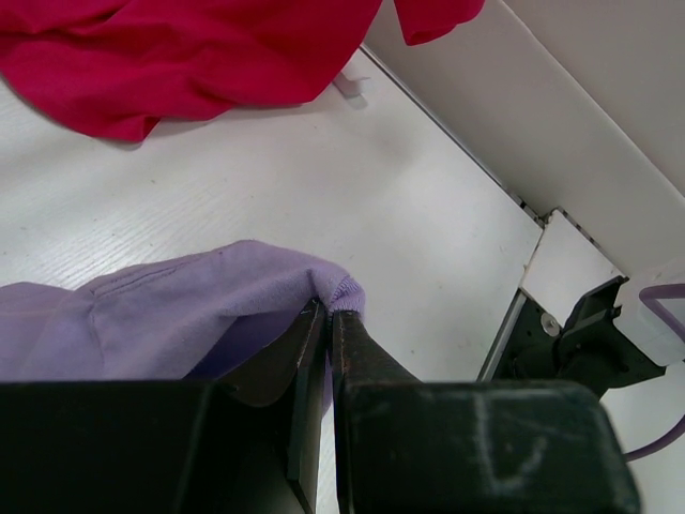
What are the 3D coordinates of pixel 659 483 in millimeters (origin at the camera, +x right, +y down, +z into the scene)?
(367, 257, 485)

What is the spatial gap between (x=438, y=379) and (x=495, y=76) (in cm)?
41.7

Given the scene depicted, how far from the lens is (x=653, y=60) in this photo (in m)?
0.47

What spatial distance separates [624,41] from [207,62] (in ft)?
1.52

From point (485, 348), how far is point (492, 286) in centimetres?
8.4

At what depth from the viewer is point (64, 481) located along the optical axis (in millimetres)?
29

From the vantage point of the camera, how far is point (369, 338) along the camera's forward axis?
0.10m

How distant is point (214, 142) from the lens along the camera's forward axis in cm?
40.3

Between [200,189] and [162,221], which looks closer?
[162,221]

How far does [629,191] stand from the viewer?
56.4cm

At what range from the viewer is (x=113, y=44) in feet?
1.24

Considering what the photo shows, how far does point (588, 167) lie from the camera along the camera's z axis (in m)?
0.57

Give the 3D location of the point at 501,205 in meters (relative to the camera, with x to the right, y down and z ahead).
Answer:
(0.216, -0.080, 0.578)

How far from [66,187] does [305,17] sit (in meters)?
0.29

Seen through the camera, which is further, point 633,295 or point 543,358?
point 543,358

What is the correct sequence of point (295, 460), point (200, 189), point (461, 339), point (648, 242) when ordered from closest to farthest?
point (295, 460), point (200, 189), point (461, 339), point (648, 242)

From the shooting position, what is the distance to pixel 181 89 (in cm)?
37.8

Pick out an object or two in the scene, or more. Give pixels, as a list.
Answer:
- t-shirt [150, 311]
